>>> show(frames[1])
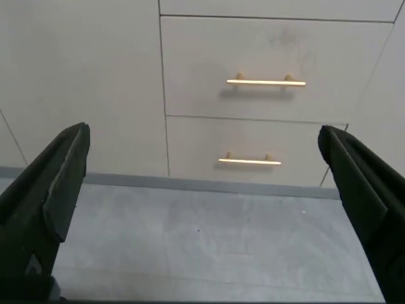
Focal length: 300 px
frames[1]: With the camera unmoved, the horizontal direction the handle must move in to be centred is left.
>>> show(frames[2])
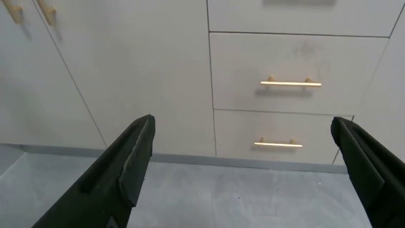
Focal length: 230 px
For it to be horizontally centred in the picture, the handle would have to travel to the left.
